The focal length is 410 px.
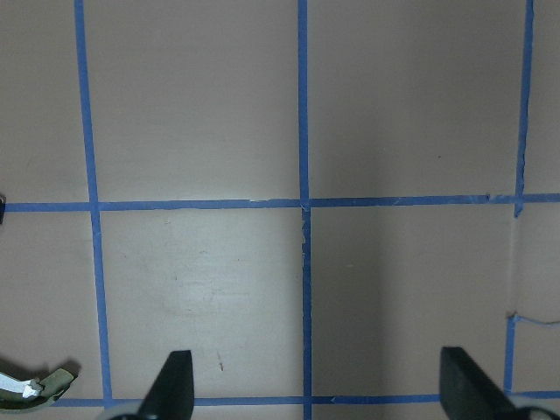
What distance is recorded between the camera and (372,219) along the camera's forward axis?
463mm

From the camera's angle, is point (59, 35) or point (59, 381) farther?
point (59, 381)

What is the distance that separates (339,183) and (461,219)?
0.479ft

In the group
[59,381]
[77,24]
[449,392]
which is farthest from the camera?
[59,381]

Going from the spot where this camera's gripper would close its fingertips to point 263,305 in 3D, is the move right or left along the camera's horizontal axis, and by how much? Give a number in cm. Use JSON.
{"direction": "left", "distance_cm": 3.4}

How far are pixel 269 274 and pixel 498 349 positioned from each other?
28.7 cm

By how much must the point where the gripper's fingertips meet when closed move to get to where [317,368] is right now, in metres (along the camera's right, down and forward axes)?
(0.029, 0.131, 0.325)

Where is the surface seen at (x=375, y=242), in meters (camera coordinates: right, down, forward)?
(0.107, 0.036, 0.466)

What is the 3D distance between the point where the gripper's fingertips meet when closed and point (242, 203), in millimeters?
314

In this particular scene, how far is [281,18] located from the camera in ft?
1.43

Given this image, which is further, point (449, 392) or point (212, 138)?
point (212, 138)

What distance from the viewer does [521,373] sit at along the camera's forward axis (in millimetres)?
485

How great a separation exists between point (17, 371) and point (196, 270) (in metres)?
0.25

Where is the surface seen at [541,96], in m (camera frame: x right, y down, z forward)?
(0.285, -0.127, 0.446)

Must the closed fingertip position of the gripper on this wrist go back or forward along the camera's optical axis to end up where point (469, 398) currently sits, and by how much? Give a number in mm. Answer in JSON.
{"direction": "back", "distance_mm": 38}

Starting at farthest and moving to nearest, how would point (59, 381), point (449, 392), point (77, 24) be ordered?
1. point (59, 381)
2. point (77, 24)
3. point (449, 392)

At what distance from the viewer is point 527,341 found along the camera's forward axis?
1.576ft

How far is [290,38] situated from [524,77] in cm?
25.9

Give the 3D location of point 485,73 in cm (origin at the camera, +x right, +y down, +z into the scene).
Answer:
(22.2, -15.1, 44.3)

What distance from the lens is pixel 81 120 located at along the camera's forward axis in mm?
451

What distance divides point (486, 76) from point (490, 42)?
36 mm

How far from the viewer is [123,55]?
442 millimetres

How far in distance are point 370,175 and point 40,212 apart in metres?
0.38

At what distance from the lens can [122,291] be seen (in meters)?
0.47

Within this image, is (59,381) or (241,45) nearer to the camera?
(241,45)

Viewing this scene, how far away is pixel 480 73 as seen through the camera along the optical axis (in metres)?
0.44

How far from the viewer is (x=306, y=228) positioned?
1.525ft
